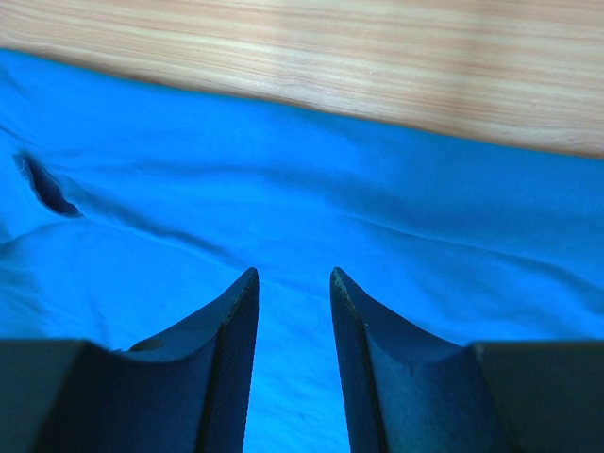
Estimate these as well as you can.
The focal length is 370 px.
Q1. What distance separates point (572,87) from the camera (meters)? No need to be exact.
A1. I'd estimate 0.13 m.

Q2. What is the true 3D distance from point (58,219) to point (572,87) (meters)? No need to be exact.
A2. Looks like 0.31 m.

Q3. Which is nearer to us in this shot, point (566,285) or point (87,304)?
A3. The nearer one is point (566,285).

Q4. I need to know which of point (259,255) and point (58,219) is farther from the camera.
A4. The farther one is point (58,219).

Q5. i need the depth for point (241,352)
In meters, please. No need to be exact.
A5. Somewhere near 0.10 m.

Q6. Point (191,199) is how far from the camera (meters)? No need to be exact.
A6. 0.22 m.

